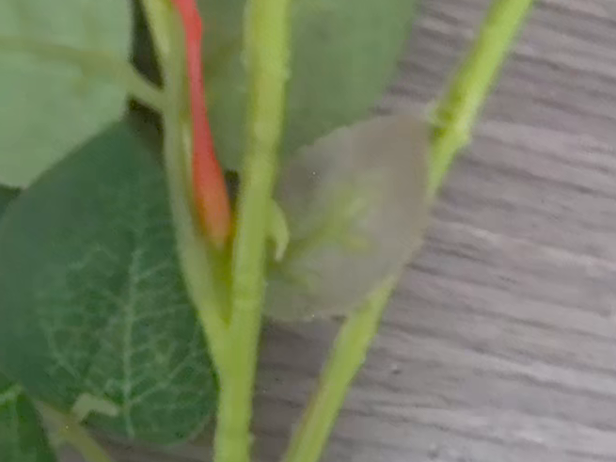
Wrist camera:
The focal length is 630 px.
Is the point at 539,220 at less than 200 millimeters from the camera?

yes

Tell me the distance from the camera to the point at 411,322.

92 millimeters

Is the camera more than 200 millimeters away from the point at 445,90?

no

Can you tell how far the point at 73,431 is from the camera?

84 millimeters

